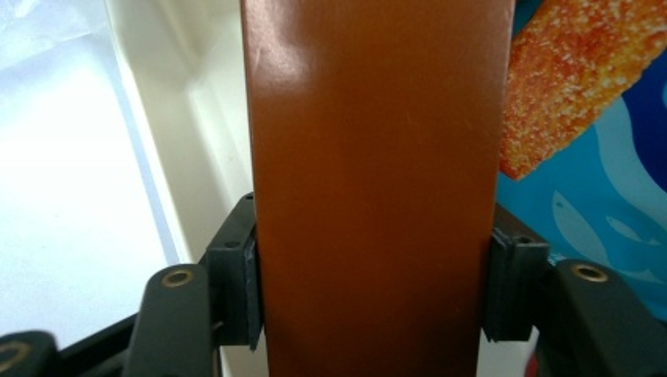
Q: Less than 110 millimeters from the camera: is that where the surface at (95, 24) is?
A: No
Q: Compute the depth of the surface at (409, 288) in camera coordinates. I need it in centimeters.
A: Roughly 7.4 centimeters.
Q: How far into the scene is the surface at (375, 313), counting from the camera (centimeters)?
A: I'd estimate 7.6 centimeters.
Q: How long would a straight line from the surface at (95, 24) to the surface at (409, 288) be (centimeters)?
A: I'd say 19.7 centimeters.
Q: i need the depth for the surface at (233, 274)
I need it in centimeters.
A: It's roughly 7.0 centimeters from the lens.
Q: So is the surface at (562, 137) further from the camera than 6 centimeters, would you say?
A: Yes
